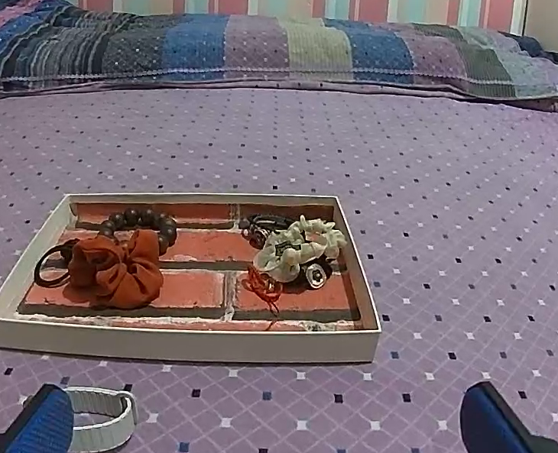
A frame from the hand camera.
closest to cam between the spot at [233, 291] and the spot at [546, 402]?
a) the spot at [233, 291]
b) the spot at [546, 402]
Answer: b
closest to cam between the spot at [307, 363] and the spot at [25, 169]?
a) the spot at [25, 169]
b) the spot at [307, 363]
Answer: b
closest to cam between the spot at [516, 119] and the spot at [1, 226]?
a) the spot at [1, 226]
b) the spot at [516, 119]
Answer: a
